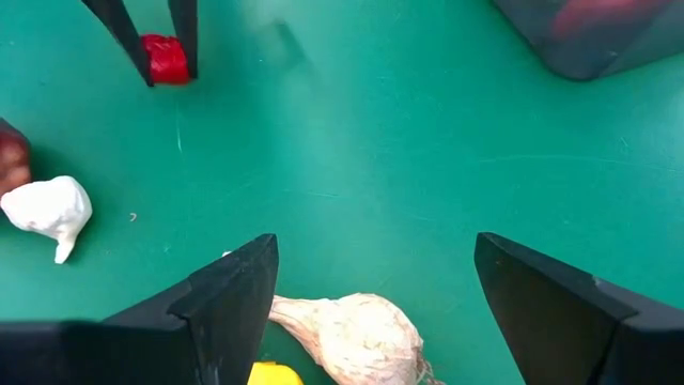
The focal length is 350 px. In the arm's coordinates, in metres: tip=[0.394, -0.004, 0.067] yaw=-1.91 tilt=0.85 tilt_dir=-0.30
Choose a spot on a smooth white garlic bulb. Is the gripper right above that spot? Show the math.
Smooth white garlic bulb: pixel (46, 206)
Where the gripper would land: (370, 288)
Gap right in the image ≈ -0.161 m
Gap up in the image ≈ 0.040 m
Image right, in the arm's axes = (cos(yaw), sin(yaw)) = (cos(-1.91), sin(-1.91)) = (-0.333, -0.943)
Image up, in the arm's axes = (-sin(yaw), cos(yaw)) = (0.943, -0.333)
Move = gap right × image right + gap up × image up = -0.161 × (-0.333, -0.943) + 0.040 × (0.943, -0.333) = (0.091, 0.139) m
Goal = tip + move = (0.394, -0.004) + (0.091, 0.139) = (0.485, 0.135) m
Distance to move = √(0.091² + 0.139²) = 0.166 m
Lined up (within 0.02 m)? 0.166 ≥ 0.02, so no
